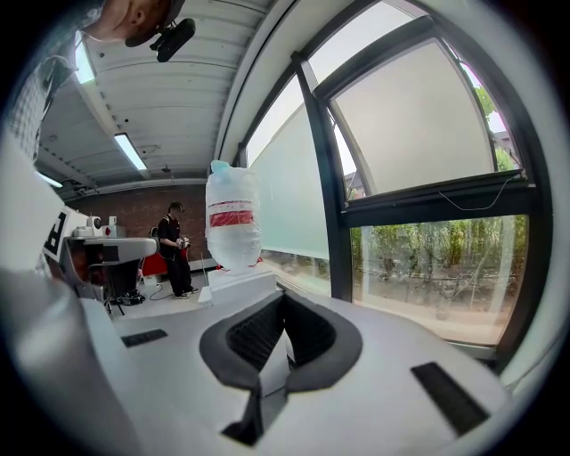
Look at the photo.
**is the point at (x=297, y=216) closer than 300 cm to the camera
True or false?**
True.

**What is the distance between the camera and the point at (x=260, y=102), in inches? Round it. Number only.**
50

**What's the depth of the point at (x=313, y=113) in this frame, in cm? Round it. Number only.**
68

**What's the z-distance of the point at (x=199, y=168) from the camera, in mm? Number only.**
3123

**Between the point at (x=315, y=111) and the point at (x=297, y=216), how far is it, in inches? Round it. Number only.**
31

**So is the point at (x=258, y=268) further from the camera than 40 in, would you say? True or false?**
False.

